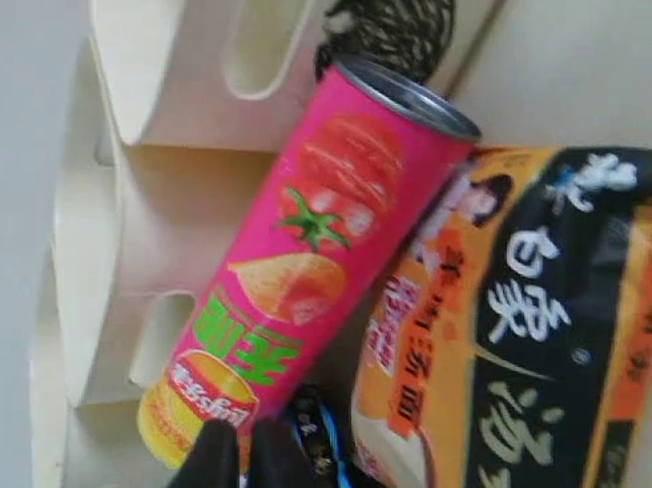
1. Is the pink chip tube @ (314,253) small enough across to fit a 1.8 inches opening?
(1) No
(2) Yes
1
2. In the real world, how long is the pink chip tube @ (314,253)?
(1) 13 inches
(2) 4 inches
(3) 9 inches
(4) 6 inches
3
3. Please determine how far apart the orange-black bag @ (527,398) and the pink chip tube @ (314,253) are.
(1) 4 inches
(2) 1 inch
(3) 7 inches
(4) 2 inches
1
